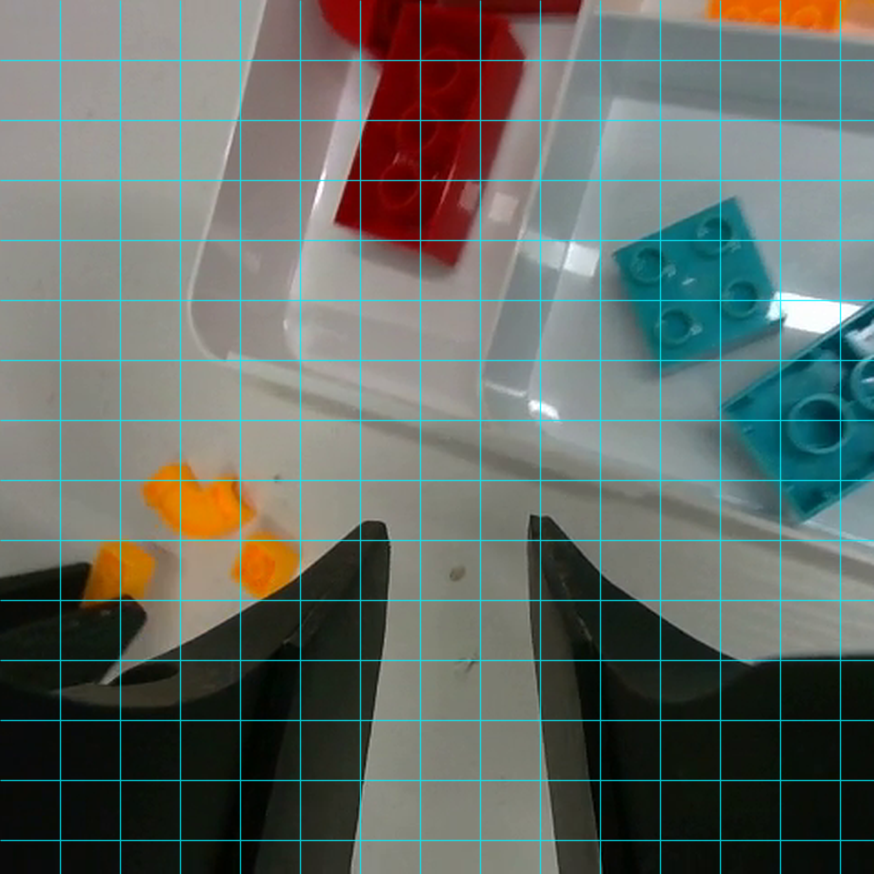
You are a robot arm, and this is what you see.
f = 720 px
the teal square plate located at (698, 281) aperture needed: 3 cm
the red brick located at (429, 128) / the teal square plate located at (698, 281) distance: 9 cm
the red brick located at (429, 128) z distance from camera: 20 cm
